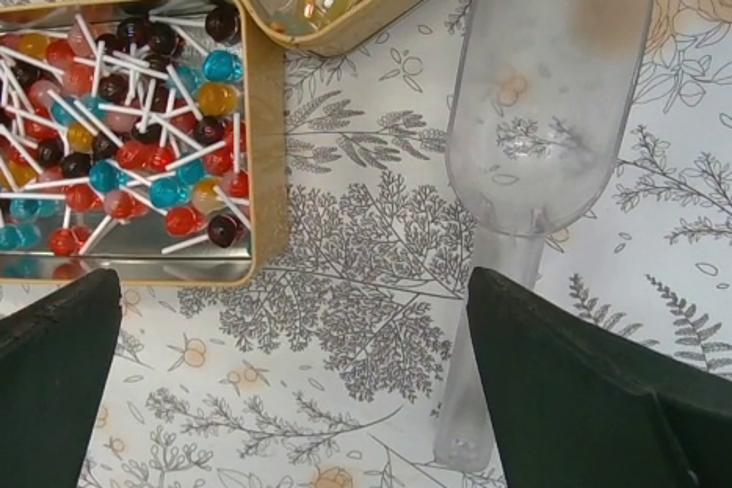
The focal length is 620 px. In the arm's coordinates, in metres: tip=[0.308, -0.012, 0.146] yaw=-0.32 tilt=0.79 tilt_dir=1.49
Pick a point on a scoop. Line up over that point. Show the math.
Scoop: pixel (561, 0)
Spot straight below the gripper: (366, 215)
Error right in the image ≈ 0.079 m
Error up in the image ≈ 0.090 m
Image right, in the arm's axes = (cos(yaw), sin(yaw)) = (cos(-0.32), sin(-0.32)) = (0.949, -0.315)
Image up, in the arm's axes = (-sin(yaw), cos(yaw)) = (0.315, 0.949)
Move = error right · image right + error up · image up = 0.079 · (0.949, -0.315) + 0.090 · (0.315, 0.949) = (0.103, 0.061) m
Target = tip + move = (0.308, -0.012) + (0.103, 0.061) = (0.411, 0.049) m
Length of the move = √(0.103² + 0.061²) = 0.120 m
Lined up before the move (within 0.02 m)? 0.120 ≥ 0.02, so no
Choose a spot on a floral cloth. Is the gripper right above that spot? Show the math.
Floral cloth: pixel (265, 429)
Spot straight below the gripper: (366, 215)
Error right in the image ≈ -0.048 m
Error up in the image ≈ -0.109 m
Image right, in the arm's axes = (cos(yaw), sin(yaw)) = (cos(-0.32), sin(-0.32)) = (0.949, -0.315)
Image up, in the arm's axes = (-sin(yaw), cos(yaw)) = (0.315, 0.949)
Move = error right · image right + error up · image up = -0.048 · (0.949, -0.315) + (-0.109) · (0.315, 0.949) = (-0.080, -0.088) m
Target = tip + move = (0.308, -0.012) + (-0.080, -0.088) = (0.228, -0.100) m
Length of the move = √((-0.080)² + (-0.088)²) = 0.119 m
Lined up (within 0.02 m)? 0.119 ≥ 0.02, so no
